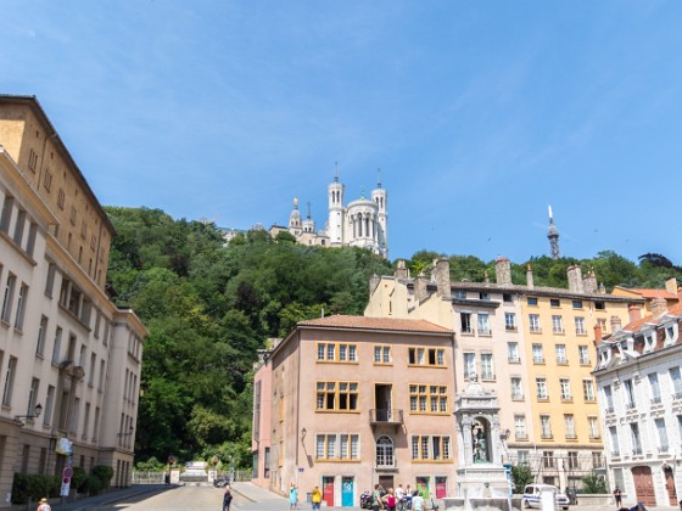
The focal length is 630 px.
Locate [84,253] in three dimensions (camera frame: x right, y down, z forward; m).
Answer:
(-17.20, -0.12, 42.15)

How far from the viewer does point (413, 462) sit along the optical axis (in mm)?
41141

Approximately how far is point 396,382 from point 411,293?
41.4ft

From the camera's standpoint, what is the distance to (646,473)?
134 feet

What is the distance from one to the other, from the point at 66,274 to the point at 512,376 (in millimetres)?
31634

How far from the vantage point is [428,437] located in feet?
138

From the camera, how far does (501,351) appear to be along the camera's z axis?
47.6 meters

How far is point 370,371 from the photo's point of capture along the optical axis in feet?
141

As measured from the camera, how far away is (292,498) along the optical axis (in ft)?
102

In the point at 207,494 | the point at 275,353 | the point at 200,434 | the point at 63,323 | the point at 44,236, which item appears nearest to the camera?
the point at 44,236

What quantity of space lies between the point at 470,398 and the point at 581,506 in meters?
12.4

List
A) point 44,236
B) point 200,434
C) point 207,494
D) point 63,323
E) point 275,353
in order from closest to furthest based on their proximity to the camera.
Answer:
1. point 44,236
2. point 63,323
3. point 207,494
4. point 275,353
5. point 200,434

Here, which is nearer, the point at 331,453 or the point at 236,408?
the point at 331,453

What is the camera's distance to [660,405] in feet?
131

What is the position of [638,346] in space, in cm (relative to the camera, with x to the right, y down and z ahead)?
(2017, 615, 4292)

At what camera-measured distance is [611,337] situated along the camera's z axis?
46162 mm

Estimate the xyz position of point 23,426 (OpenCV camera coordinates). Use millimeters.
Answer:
(-14425, 7782, 28533)

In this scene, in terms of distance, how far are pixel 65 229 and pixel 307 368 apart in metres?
17.4

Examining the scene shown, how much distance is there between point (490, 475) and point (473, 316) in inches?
777

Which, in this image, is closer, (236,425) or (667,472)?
(667,472)

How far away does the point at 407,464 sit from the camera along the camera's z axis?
135 feet

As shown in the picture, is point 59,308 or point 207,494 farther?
point 207,494

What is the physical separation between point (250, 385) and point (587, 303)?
4321cm
